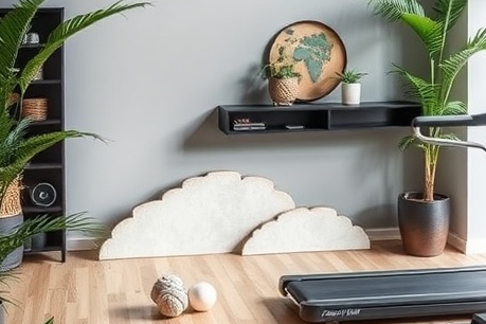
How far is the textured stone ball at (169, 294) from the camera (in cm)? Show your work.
Edges: (169, 274), (169, 318)
Real size ~ 20.2 cm
Apparent size = 318 - 274 = 44 px
Focal length ~ 1030 px
Depth = focal length * real size / apparent size = 1030 * 20.2 / 44 = 472.9 cm
